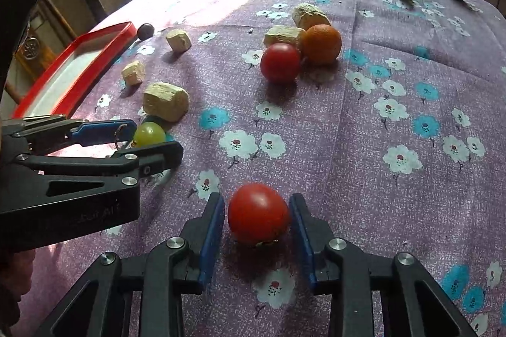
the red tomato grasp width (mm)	29
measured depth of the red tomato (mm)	101
